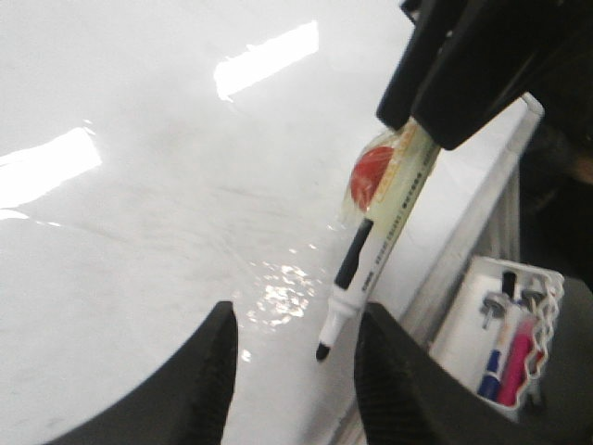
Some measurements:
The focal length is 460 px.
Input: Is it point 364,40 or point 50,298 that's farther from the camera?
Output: point 364,40
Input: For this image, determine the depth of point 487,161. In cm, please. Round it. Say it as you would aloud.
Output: forty-six centimetres
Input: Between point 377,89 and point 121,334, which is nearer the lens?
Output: point 121,334
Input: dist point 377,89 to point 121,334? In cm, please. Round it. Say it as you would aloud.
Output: thirty-one centimetres
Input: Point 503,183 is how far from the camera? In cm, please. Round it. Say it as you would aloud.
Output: forty-four centimetres
